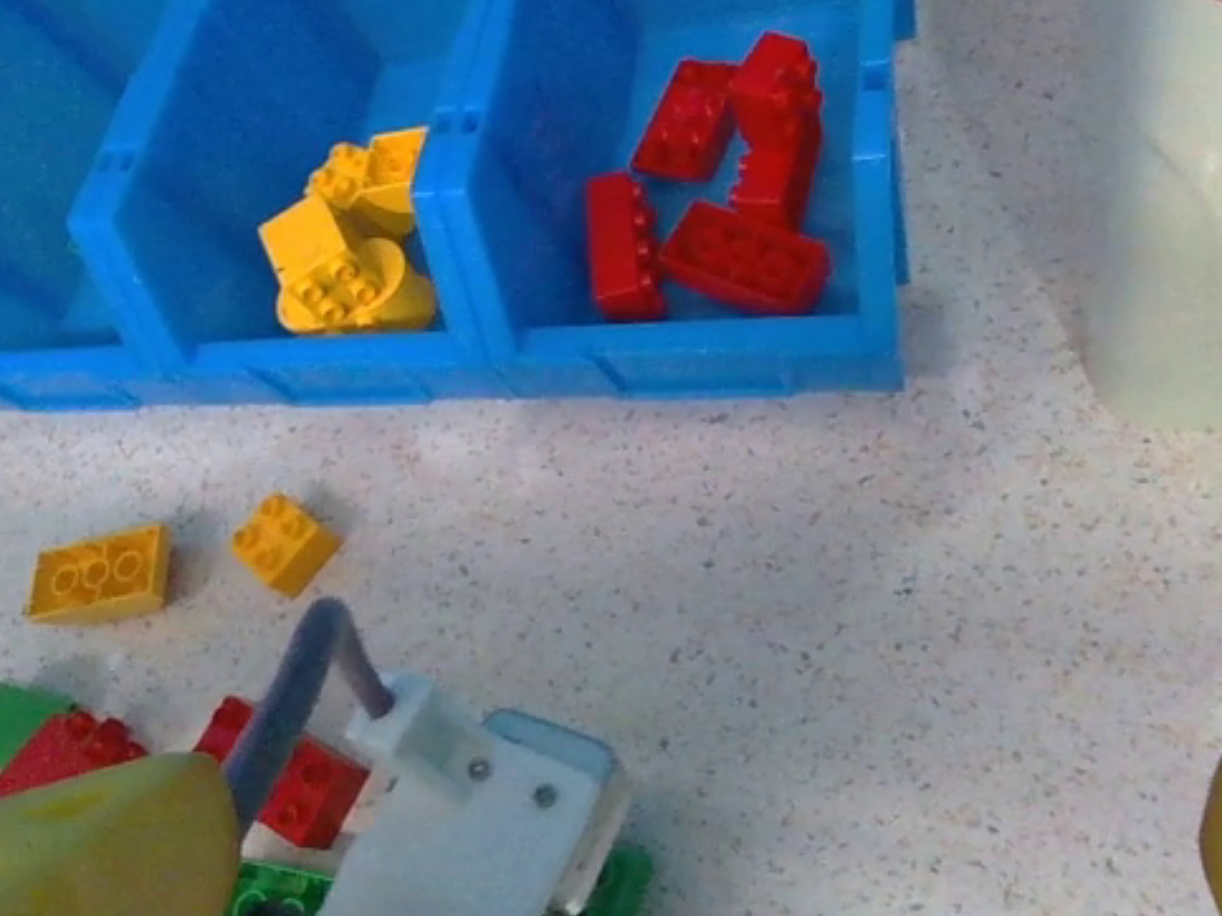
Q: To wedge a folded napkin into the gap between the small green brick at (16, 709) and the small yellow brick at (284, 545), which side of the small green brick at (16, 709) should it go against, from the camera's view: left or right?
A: Right
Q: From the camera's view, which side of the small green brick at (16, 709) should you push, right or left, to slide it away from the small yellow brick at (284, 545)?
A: Right
